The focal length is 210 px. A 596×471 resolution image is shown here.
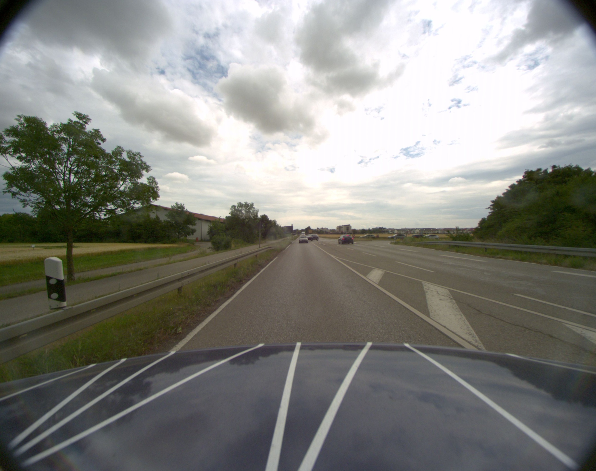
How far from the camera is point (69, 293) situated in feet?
23.1

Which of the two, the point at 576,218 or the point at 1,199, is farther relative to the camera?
the point at 576,218

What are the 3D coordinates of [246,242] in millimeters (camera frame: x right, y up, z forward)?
(-9602, -827, 37980)

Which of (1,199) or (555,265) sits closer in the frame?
(1,199)

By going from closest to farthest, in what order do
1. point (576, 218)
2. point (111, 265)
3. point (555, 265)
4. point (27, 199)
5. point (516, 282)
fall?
point (516, 282), point (27, 199), point (555, 265), point (576, 218), point (111, 265)

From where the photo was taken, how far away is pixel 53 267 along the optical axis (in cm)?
1556

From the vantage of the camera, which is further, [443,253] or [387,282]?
[443,253]

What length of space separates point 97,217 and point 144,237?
148 ft

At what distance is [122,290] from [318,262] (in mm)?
8816

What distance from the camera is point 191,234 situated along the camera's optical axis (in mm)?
47535

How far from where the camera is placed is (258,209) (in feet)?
145

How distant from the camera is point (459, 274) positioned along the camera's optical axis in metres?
7.85

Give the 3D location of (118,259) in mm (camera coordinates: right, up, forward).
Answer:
(-17207, -2102, 19874)

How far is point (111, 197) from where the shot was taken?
9264 millimetres

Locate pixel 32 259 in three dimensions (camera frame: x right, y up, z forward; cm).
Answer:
(-2153, -171, 1692)

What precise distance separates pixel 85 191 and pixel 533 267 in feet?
65.1

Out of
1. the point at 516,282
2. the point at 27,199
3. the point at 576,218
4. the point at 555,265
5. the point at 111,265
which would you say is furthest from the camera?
the point at 111,265

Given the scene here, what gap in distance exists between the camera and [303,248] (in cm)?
2431

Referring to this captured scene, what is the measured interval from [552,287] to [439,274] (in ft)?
8.97

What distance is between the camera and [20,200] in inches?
266

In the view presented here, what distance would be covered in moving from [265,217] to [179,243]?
31413 millimetres

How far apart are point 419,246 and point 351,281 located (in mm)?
17876

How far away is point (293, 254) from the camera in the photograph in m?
18.4
